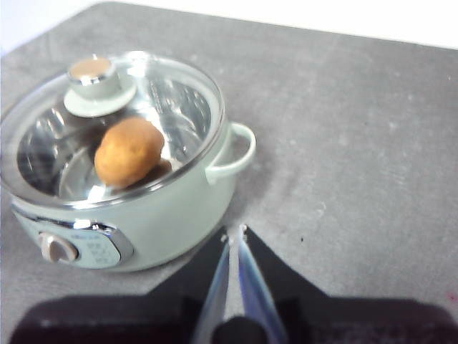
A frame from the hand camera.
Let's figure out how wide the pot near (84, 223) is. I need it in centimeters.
roughly 23.2 cm
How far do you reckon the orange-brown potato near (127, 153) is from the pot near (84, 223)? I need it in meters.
roughly 0.100 m
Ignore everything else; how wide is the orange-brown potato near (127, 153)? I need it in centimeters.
roughly 8.6 cm
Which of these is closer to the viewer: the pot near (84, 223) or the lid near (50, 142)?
the pot
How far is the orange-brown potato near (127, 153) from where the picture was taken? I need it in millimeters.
roughly 353 mm
